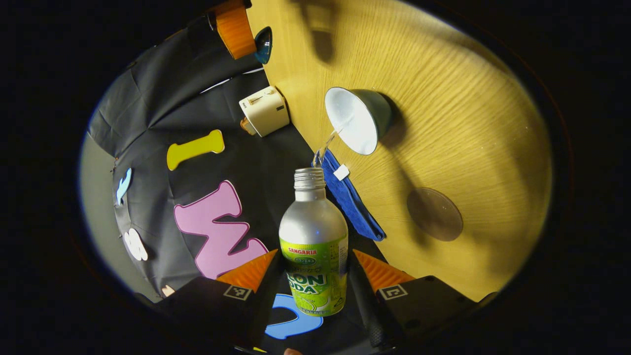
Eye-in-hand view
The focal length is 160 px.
<question>How far does the camera sit from point (277,186) (centimeters)? Format: JSON</question>
<answer>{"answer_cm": 55.1}</answer>
<question>Of point (264,197) and point (339,275), which one is farther from the camera? Format: JSON</question>
<answer>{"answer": "point (264,197)"}</answer>
<question>what's the real distance point (413,180) to point (277,186)
Answer in centimeters. Format: JSON</question>
<answer>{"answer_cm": 45.7}</answer>
<question>Looking at this photo, is point (236,151) farther from the camera than point (413,180)? Format: JSON</question>
<answer>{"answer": true}</answer>
<question>Looking at this photo, what's the depth of point (237,226) (centimeters)? Format: JSON</question>
<answer>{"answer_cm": 46.4}</answer>
<question>What distance is point (256,117) from the camera at (centimeters)? Format: JSON</question>
<answer>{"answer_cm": 52.6}</answer>
<question>Measure how far point (256,117) and point (264,197) are from each other. Answer in centimeters. Format: JSON</question>
<answer>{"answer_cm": 34.3}</answer>
<question>How far off is point (236,151) from point (339,275) (centimeters)? Format: JSON</question>
<answer>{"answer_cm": 63.8}</answer>
